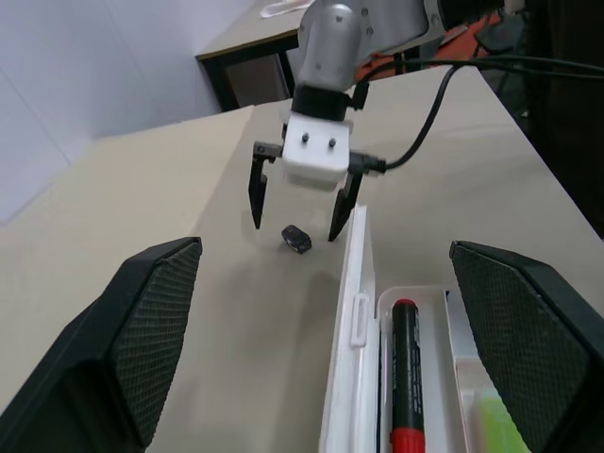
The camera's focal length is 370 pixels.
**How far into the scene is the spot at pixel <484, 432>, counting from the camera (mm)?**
I'd estimate 204 millimetres.

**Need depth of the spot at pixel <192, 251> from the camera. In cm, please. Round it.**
The depth is 10 centimetres.

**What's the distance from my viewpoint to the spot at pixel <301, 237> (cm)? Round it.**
Roughly 38 centimetres.

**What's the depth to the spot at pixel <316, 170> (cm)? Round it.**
Close to 28 centimetres.

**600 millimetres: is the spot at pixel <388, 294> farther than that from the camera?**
no

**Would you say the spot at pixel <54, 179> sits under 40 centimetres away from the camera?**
no

